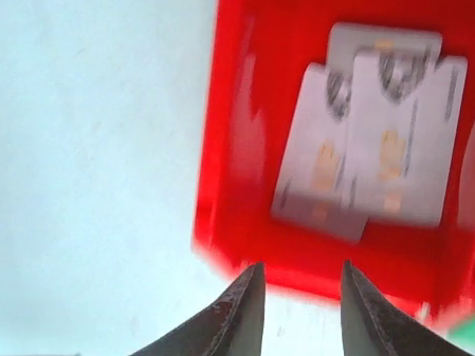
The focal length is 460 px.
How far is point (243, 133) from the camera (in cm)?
20.1
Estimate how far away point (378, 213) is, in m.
0.253
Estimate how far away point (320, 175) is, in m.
0.252
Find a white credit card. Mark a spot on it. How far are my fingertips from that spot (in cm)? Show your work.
Where the fingertips would meet: pixel (301, 274), depth: about 14.9 cm
White credit card: pixel (406, 90), depth: about 22.9 cm
Ahead = object depth - fingertip depth = 22.9 - 14.9 = 8.0 cm
Right of the fingertips: about 5.2 cm
Down from the fingertips: about -8.4 cm
Total distance = sqrt(ahead^2 + right^2 + down^2) = sqrt(8.0^2 + 5.2^2 + (-8.4)^2) = 12.7 cm
